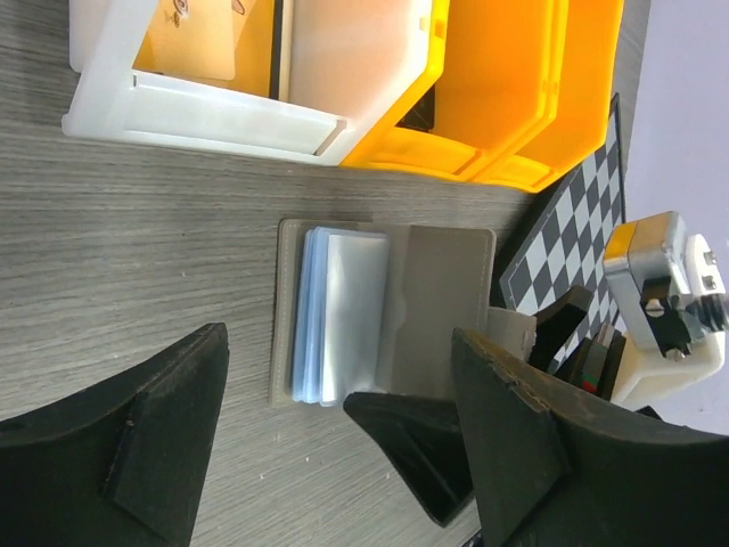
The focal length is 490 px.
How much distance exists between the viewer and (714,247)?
2.196ft

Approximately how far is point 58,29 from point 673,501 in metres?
0.212

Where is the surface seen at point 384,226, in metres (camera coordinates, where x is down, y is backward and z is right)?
(-0.030, -0.312, 0.012)

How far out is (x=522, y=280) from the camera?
17.54 inches

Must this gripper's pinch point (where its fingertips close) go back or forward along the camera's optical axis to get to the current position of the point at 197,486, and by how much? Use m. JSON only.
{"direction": "back", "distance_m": 0.030}

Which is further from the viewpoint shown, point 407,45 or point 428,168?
point 428,168

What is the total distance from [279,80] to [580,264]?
0.436 m

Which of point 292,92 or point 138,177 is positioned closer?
point 138,177

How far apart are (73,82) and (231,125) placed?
58 millimetres

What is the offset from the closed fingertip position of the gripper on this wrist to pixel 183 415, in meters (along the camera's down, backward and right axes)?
(0.013, 0.042, -0.031)

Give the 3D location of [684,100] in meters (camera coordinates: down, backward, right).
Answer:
(-0.235, -0.679, 0.434)

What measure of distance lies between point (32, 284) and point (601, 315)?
64.0 cm

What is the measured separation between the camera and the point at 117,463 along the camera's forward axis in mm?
76

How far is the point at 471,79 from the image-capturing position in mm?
309

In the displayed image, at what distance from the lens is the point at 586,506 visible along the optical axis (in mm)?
68

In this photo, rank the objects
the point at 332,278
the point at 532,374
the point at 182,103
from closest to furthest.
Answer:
the point at 532,374, the point at 182,103, the point at 332,278

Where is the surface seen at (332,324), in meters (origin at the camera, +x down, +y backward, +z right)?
(0.027, -0.261, -0.017)

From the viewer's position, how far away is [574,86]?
380 mm

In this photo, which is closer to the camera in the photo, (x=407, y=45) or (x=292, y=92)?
(x=407, y=45)

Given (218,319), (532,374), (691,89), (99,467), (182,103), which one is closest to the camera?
(99,467)

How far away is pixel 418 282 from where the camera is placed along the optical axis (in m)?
0.276

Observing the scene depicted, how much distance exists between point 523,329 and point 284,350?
0.414 feet

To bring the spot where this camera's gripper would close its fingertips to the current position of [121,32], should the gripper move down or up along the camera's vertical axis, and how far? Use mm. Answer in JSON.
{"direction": "up", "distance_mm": 83}

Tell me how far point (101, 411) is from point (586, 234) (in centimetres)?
56.0

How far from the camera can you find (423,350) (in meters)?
0.273

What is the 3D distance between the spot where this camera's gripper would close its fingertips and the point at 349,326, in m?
0.123

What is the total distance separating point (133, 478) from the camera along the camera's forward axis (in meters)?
0.082
